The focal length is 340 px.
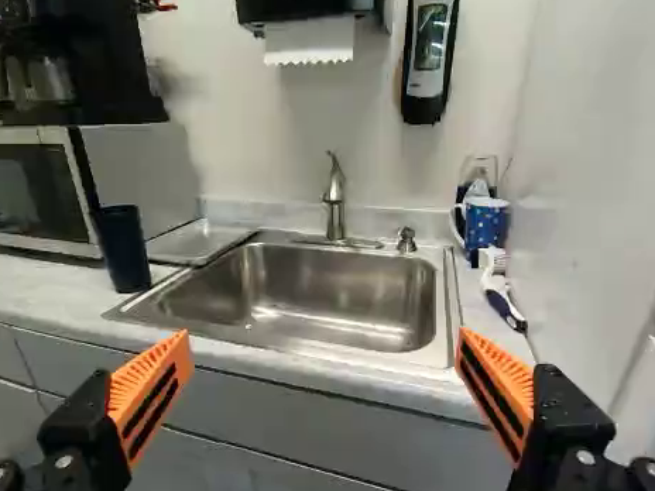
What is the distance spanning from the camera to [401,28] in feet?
2.675

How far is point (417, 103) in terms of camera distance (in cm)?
77.7

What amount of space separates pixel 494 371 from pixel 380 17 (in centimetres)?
76.9

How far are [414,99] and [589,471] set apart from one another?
796 millimetres

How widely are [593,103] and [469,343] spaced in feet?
1.289

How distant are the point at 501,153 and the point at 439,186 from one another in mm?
163

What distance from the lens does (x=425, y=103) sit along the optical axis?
0.771 m

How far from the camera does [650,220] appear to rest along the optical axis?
26.4 centimetres

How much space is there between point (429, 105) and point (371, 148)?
20.0cm

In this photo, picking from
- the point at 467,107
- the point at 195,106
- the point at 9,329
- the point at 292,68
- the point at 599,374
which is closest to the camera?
the point at 599,374

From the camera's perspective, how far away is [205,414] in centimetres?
54.5

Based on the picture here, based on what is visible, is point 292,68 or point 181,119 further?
point 181,119

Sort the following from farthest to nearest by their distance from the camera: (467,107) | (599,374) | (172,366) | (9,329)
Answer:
(467,107), (9,329), (599,374), (172,366)

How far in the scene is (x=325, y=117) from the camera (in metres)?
0.937

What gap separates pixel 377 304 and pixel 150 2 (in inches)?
37.72

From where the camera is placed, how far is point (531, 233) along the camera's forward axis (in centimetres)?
56.5

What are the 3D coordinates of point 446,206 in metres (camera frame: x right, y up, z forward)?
(0.326, 0.104, 0.925)

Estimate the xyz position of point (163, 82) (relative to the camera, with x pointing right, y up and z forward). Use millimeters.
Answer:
(-500, 494, 1029)

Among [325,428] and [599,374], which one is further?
[325,428]

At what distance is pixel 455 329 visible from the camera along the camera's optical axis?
0.541 m

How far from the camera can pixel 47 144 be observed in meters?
0.686

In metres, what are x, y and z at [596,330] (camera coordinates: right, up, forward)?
(0.260, -0.083, 0.321)

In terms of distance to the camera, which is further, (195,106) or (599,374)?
(195,106)
